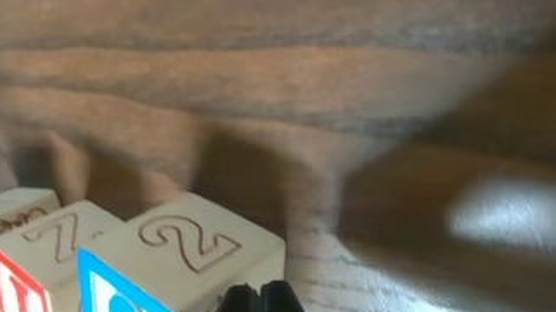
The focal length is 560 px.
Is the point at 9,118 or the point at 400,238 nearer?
the point at 400,238

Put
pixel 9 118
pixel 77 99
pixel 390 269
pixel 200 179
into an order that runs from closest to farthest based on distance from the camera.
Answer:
1. pixel 390 269
2. pixel 200 179
3. pixel 77 99
4. pixel 9 118

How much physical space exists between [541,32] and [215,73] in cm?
6.2

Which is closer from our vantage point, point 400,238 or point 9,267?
point 400,238

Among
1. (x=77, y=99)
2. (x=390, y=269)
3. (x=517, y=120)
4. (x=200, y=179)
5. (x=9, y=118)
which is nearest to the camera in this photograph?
(x=517, y=120)

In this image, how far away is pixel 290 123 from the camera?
4.15 inches

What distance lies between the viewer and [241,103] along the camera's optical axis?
0.366ft

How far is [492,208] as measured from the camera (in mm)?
86

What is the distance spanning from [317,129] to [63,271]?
7.3 centimetres

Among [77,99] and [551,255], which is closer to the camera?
[551,255]

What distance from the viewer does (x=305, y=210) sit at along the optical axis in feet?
0.360

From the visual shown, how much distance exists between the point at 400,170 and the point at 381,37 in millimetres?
22

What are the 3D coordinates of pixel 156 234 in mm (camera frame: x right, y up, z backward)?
(-24, -16, -113)

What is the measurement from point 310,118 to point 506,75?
0.035 metres

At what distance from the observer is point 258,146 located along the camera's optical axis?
11.3 cm

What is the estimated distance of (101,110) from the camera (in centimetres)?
14.5

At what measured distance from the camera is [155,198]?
0.142 metres

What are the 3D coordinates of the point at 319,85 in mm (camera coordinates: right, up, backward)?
(7, 12, -98)

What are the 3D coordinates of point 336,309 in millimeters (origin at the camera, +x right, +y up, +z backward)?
(11, -30, -113)

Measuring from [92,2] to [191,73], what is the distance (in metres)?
0.036

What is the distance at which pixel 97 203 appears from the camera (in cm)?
16.2

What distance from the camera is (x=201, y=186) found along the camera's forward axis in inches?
5.04

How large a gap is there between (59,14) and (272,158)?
0.076 m
